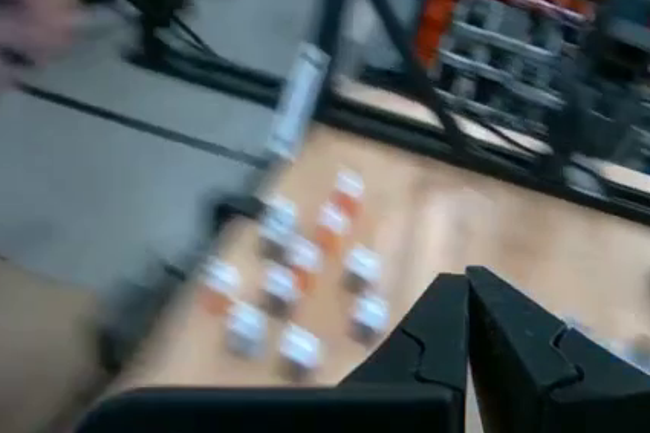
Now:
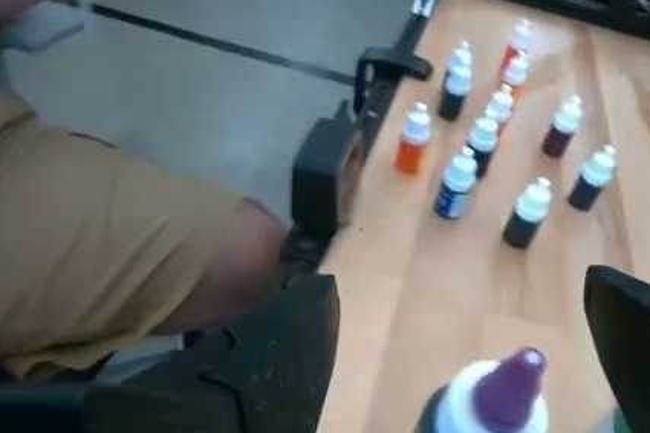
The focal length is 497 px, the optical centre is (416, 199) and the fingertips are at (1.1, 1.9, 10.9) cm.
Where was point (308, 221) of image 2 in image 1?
[102, 359]
